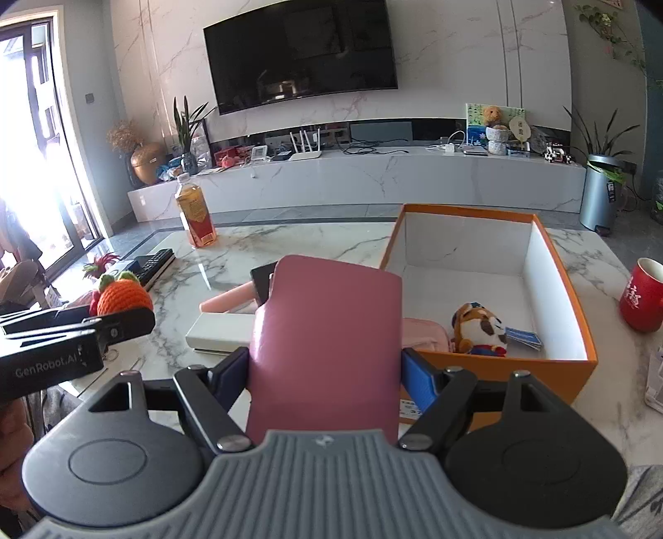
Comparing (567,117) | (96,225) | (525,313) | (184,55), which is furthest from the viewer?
(96,225)

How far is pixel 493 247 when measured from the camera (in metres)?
0.433

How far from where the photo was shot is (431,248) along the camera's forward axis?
474mm

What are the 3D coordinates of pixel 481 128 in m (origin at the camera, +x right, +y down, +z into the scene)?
(0.924, -0.903, 1.536)

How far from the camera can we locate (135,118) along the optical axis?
2075 mm

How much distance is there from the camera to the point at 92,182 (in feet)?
6.548

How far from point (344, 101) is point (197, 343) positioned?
179.0 cm

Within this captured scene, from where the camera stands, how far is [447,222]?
1.446 feet

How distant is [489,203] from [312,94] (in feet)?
4.054

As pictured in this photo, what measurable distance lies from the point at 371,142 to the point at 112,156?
2.237 metres

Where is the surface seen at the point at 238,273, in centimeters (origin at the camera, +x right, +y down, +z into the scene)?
(-16.8, -1.2, 57.6)

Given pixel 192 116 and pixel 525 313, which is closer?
pixel 525 313

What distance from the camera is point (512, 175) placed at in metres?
1.463

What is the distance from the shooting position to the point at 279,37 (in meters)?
1.449

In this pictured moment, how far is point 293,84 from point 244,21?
1.908 ft

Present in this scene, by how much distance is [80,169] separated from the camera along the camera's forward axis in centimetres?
190.2

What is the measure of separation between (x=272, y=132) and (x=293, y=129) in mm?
157

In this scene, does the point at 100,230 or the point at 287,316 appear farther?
the point at 100,230

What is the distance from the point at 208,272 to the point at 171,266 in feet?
0.407

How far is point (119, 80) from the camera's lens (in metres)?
1.866

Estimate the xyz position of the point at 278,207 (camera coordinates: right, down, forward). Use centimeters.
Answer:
(-31.6, -46.9, 197.9)

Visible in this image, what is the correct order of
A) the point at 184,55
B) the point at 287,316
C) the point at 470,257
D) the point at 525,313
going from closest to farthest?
the point at 287,316 < the point at 525,313 < the point at 470,257 < the point at 184,55

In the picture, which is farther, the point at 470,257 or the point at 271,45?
the point at 271,45
